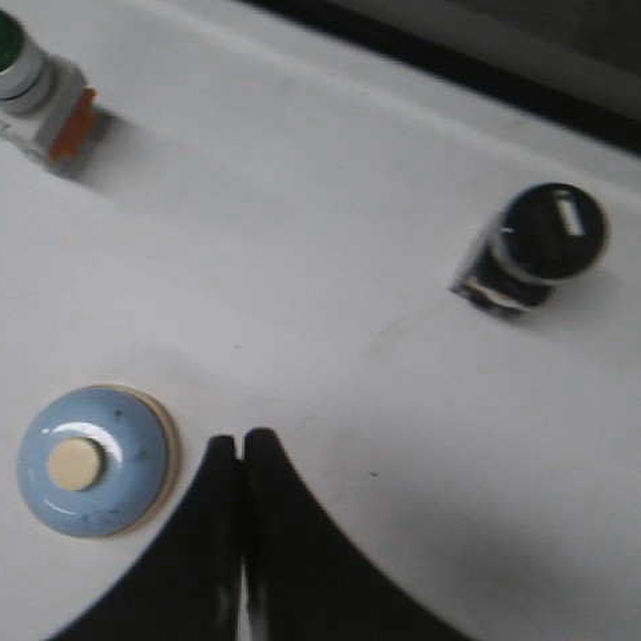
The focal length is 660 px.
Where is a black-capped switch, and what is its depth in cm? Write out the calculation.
Pixel: (549, 237)
Edges: (496, 218), (559, 281)
Apparent span = sqrt((559 - 496)**2 + (281 - 218)**2) = 89 px
Actual span ~ 3.0 cm
Depth = focal length * actual span / apparent span = 660 * 3.0 / 89 = 22.2 cm
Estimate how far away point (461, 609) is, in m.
0.265
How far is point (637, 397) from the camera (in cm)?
27.6
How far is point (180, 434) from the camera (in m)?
0.284
